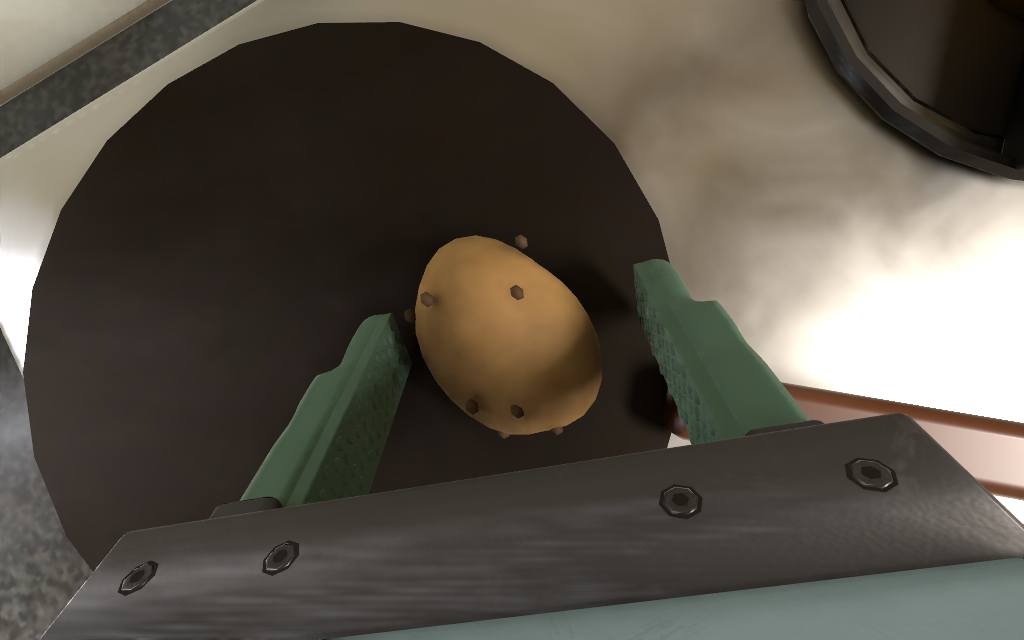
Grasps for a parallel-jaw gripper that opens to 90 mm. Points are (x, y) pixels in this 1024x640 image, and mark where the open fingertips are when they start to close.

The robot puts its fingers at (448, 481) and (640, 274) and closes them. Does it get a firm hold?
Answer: No

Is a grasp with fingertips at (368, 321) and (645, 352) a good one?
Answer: No

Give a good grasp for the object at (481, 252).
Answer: [[422, 228], [590, 450]]

